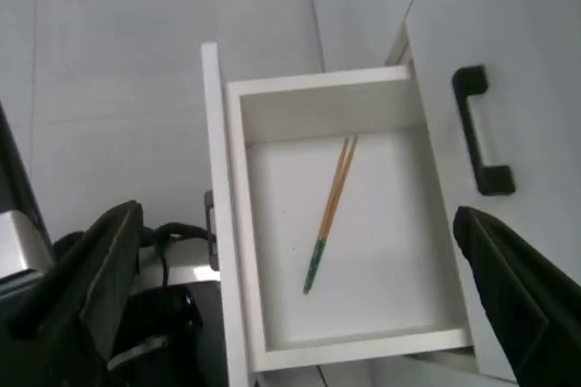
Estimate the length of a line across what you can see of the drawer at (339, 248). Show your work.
True span ≈ 32.5 cm
Edge pixels: (324, 73), (349, 359)
Span in the image = sqrt((349 - 324)^2 + (359 - 73)^2) = 287 px
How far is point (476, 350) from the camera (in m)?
0.393
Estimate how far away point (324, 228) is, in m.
0.585
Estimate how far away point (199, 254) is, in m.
0.759
